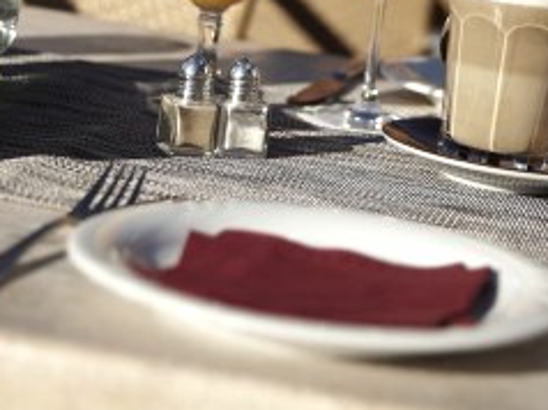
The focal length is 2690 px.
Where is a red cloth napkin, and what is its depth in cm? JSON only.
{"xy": [323, 284], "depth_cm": 107.0}
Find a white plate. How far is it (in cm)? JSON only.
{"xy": [316, 229], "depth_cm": 114.0}
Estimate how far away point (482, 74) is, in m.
1.361
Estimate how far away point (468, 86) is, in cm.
136.3
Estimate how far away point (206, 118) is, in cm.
131.2
